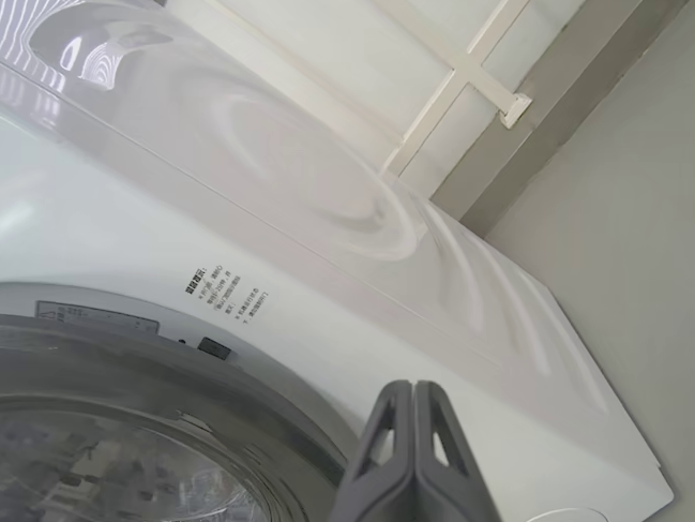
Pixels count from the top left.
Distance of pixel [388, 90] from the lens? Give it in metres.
1.263 m
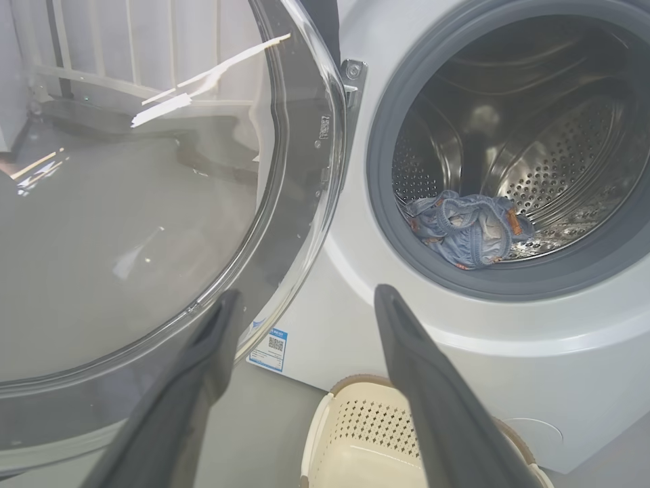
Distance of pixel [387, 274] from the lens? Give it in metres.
0.470 m
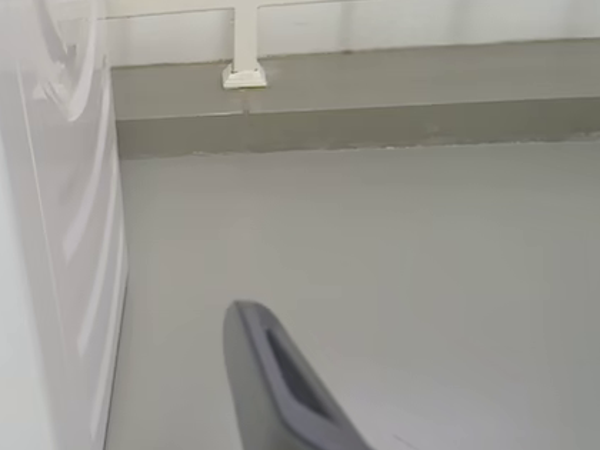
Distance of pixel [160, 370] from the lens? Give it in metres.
0.774 m
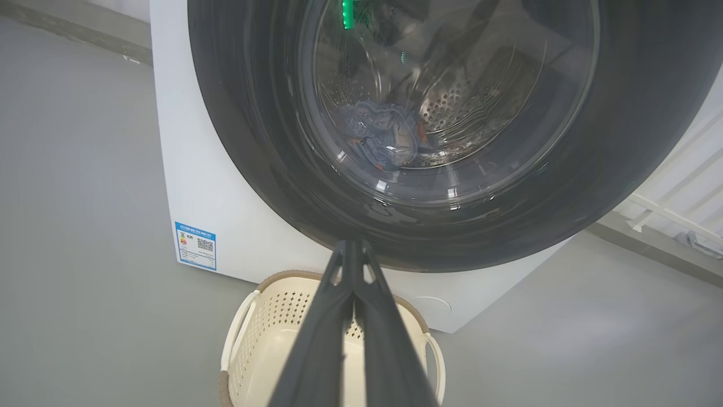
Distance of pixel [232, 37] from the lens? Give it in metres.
0.262 m
